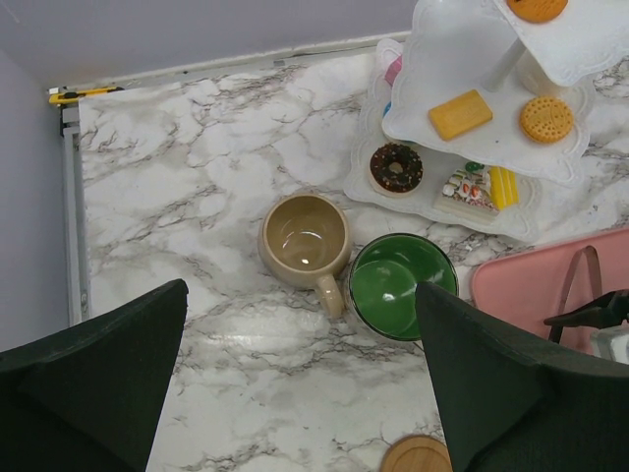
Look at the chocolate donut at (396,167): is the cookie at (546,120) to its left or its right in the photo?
Right
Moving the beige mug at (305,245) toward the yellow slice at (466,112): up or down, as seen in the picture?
Up
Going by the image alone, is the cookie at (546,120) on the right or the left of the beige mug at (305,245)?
Right
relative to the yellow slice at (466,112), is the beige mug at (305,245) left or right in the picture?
Left
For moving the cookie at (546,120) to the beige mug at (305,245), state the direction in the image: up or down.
Down
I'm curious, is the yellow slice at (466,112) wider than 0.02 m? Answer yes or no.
Yes
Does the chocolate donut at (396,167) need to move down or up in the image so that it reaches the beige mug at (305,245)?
Down
